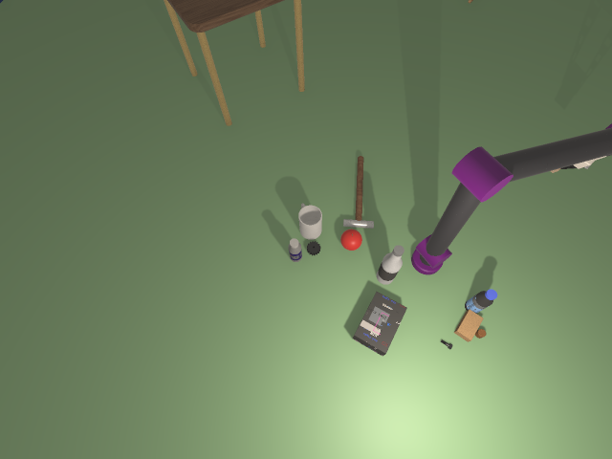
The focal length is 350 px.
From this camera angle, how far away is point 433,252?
108.6 centimetres

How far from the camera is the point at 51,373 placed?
1.096 m

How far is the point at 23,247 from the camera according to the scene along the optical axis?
4.266ft

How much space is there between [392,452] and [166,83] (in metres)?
1.756

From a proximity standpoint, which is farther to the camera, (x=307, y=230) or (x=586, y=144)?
(x=307, y=230)

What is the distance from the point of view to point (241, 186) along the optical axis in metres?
1.394

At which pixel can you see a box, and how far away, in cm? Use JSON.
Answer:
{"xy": [380, 323], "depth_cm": 107.4}

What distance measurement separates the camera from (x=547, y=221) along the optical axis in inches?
50.62

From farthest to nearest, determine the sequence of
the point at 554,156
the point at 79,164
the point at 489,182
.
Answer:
1. the point at 79,164
2. the point at 554,156
3. the point at 489,182

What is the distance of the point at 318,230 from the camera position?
1.243m

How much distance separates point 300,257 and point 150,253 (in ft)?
1.809

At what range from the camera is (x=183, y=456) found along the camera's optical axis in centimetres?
98.6

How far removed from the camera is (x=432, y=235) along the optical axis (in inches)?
40.54

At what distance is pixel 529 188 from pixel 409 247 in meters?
0.548

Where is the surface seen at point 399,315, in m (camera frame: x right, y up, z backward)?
(0.290, -0.266, -1.084)

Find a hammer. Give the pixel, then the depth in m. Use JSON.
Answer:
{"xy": [359, 201], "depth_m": 1.318}

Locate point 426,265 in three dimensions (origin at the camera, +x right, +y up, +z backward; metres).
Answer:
(0.408, -0.122, -1.185)

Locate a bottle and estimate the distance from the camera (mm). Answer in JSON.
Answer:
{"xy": [390, 266], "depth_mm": 1062}

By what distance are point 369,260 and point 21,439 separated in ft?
3.904

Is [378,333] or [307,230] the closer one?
[378,333]
